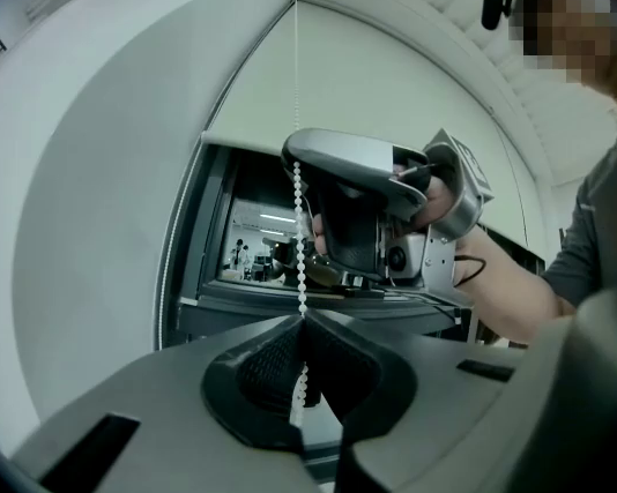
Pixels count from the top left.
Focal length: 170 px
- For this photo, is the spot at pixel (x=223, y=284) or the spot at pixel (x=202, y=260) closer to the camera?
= spot at pixel (x=202, y=260)
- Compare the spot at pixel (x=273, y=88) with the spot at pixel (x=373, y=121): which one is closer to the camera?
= spot at pixel (x=273, y=88)
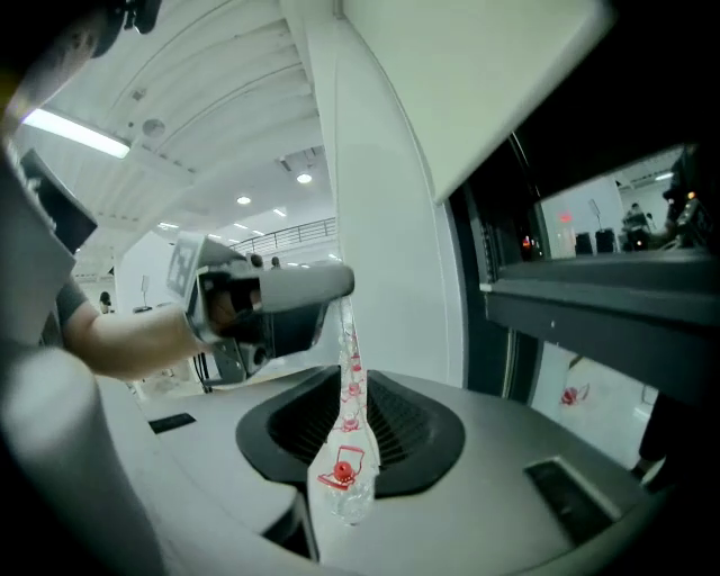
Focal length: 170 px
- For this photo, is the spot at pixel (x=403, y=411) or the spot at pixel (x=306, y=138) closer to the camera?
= spot at pixel (x=403, y=411)
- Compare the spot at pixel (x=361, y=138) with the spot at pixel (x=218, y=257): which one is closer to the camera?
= spot at pixel (x=218, y=257)
